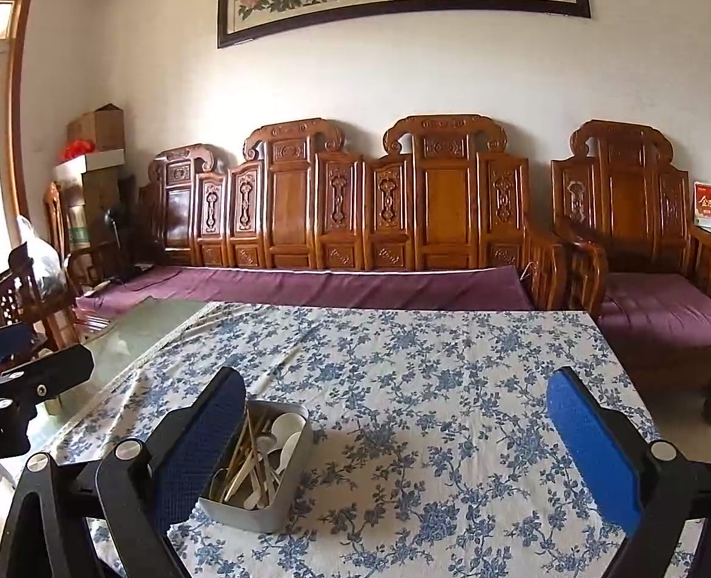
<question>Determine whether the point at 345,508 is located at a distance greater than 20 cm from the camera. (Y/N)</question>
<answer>Y</answer>
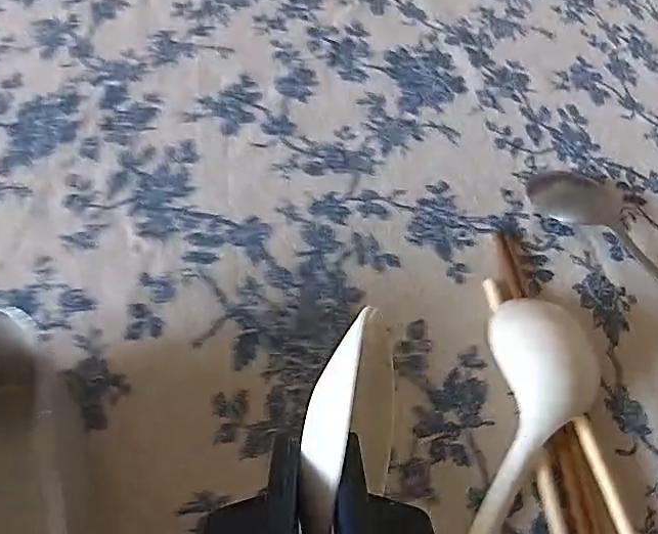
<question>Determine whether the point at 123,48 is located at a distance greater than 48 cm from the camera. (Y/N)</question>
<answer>N</answer>
